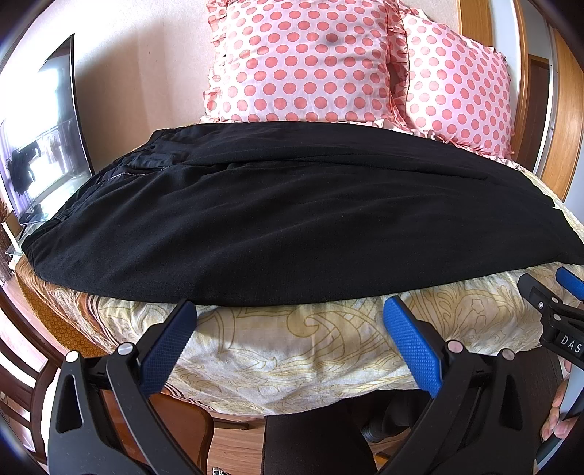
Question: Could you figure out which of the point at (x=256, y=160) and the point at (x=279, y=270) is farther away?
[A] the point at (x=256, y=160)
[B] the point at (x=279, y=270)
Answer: [A]

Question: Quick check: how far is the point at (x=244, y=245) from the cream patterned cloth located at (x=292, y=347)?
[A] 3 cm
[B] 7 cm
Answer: [B]

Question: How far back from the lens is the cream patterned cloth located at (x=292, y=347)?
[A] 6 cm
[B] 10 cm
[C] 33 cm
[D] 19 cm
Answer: [B]

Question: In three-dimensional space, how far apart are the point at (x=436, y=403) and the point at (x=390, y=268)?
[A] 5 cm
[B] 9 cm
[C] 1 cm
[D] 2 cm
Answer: [B]

